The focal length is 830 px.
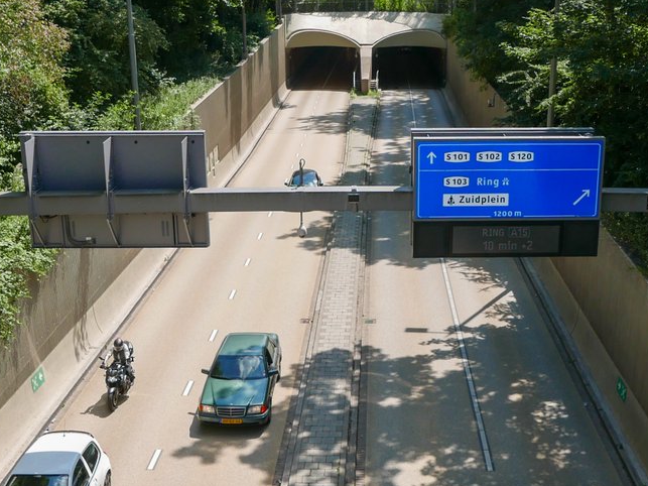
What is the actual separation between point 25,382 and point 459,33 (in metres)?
29.7

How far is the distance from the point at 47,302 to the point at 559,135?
1216 centimetres

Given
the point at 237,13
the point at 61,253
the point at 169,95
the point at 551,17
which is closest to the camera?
the point at 61,253

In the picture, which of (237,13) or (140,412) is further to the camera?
(237,13)

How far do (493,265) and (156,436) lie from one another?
1473 cm

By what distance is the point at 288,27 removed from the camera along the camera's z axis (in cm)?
6180

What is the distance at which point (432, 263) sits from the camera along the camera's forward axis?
28855mm

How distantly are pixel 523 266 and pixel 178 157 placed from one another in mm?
18075

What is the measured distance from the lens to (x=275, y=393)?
1977cm

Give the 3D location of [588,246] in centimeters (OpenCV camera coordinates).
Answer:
(411, 4, 1304)

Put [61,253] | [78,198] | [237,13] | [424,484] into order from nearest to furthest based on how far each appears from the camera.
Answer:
[78,198] < [424,484] < [61,253] < [237,13]

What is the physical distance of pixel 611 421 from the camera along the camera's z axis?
18.2 m

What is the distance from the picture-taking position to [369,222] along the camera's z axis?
3304cm

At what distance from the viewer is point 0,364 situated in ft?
54.0

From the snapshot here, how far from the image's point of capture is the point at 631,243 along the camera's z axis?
1880 cm

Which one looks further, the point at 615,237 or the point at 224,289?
the point at 224,289

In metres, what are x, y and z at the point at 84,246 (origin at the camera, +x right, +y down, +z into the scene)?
(-3.87, 0.05, 13.21)

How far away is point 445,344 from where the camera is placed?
887 inches

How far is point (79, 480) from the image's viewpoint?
14251mm

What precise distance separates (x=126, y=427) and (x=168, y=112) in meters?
15.6

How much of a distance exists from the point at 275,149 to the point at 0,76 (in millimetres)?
23944

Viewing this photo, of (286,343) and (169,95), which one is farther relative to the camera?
(169,95)

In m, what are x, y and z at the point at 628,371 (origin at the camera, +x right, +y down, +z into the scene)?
(6.44, 2.71, 17.88)
